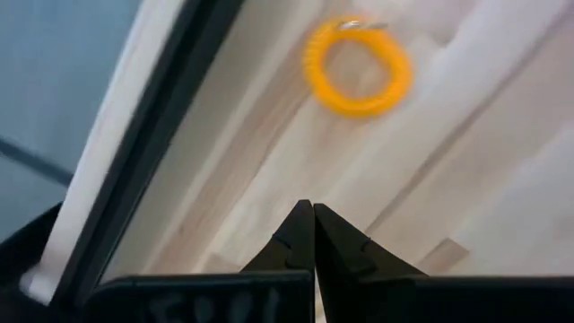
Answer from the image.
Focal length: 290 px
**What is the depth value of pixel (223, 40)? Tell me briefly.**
189 millimeters.

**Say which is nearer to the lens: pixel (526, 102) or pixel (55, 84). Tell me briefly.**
Pixel (526, 102), it seems.

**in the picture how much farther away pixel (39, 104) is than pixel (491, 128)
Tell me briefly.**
Estimated 892 millimeters.

